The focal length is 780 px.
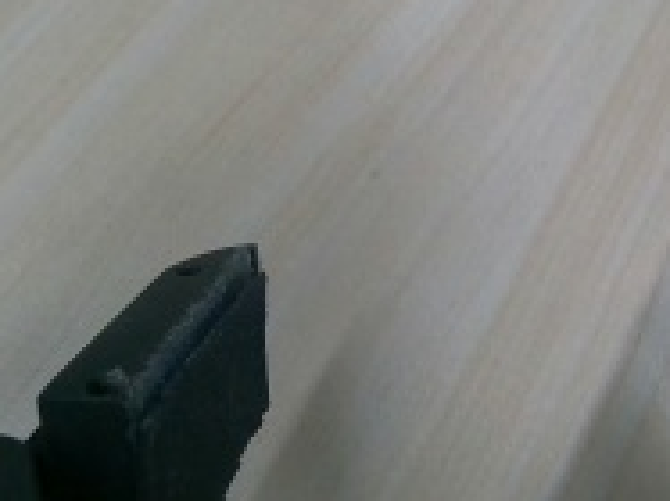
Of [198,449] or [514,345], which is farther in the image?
[514,345]

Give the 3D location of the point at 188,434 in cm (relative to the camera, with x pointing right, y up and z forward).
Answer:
(-1.3, -1.7, 7.5)

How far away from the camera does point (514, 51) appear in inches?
5.69

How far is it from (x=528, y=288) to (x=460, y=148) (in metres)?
0.03

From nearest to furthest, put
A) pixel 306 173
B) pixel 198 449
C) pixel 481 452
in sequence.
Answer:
pixel 198 449
pixel 481 452
pixel 306 173

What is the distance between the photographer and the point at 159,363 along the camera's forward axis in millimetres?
73

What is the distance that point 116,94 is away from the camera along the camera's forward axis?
0.478 feet

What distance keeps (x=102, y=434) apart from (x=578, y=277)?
0.273 feet

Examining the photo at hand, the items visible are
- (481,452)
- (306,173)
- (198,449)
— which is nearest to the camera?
(198,449)

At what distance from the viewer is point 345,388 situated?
121mm

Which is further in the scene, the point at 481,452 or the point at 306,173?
the point at 306,173

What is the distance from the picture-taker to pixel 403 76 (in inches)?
5.66

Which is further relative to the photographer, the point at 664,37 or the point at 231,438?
the point at 664,37

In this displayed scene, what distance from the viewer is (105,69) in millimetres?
148

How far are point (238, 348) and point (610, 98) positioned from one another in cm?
8.9

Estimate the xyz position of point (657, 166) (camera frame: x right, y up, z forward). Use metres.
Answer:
(0.058, 0.015, 0.133)

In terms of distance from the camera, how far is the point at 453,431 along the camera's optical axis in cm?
11.7

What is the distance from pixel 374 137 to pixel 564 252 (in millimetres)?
39

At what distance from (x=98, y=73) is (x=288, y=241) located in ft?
0.16

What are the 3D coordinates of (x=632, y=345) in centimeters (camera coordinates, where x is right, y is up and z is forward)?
(4.8, -1.5, 12.0)

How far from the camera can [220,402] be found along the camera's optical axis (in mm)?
83

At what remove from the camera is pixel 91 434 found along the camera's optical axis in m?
0.07
